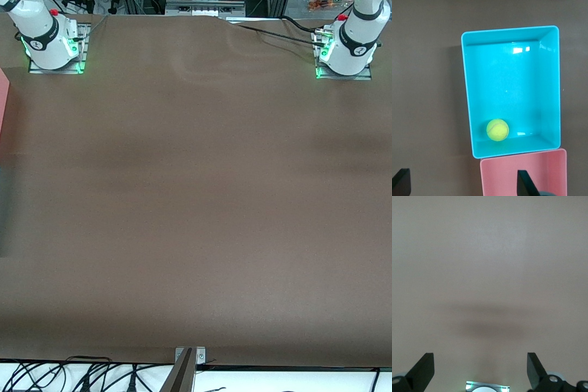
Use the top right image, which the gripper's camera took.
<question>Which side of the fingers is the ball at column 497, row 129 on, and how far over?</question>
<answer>Right: 6.9 centimeters</answer>
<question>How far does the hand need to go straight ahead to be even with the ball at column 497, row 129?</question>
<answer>34.1 centimeters</answer>
